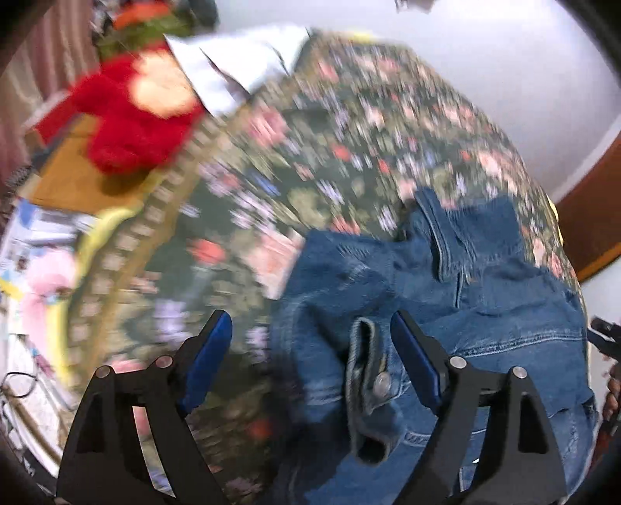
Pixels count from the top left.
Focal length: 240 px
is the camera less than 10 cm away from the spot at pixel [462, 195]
No.
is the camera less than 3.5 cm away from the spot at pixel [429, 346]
No.
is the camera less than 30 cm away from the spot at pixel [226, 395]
Yes.
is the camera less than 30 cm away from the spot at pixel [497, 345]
Yes.
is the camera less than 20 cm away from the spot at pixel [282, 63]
No.
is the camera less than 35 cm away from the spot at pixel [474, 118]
No.
